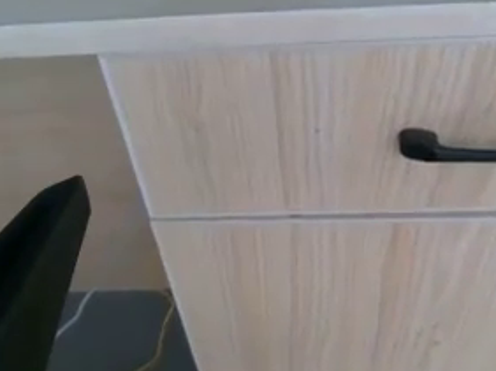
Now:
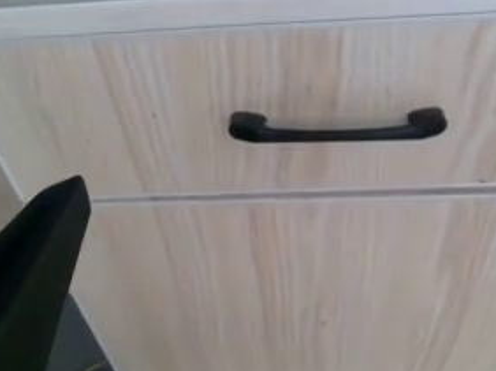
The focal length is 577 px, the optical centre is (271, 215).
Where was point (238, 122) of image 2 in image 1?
[410, 139]
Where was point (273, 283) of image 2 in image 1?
[394, 303]
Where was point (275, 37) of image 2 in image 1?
[473, 51]
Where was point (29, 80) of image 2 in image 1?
[191, 93]
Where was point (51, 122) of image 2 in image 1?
[203, 137]
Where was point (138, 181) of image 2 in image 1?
[277, 199]
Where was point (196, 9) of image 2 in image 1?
[399, 20]
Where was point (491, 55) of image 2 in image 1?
out of view
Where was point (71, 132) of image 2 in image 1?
[220, 148]
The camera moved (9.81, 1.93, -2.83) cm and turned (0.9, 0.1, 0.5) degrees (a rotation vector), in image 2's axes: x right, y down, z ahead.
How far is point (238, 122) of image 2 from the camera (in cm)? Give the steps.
In image 1: (410, 139)
Lens distortion: small
Corrected for the turn = (410, 139) rotated by (-0.9, -0.1, -0.5) degrees = (408, 147)
Parallax in x = 408 − 238 = 170 px
Pixels from centre = 408 − 271 = 137 px
Depth = (focal length × move right − pixels from centre × move ahead) ÷ parallax = (577 × 9.81 − 137 × (-2.83)) ÷ 170 = (5660.37 − (-387.71)) ÷ 170 = 6048.08 ÷ 170 = 35.6 cm
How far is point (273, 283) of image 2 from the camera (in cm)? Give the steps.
In image 1: (394, 303)
Lens distortion: small
Corrected for the turn = (394, 303) rotated by (-0.9, -0.1, -0.5) degrees = (394, 311)
Parallax in x = 394 − 273 = 121 px
Pixels from centre = 394 − 271 = 123 px
Depth = (focal length × move right − pixels from centre × move ahead) ÷ parallax = (577 × 9.81 − 123 × (-2.83)) ÷ 121 = (5660.37 − (-348.09)) ÷ 121 = 6008.46 ÷ 121 = 49.7 cm
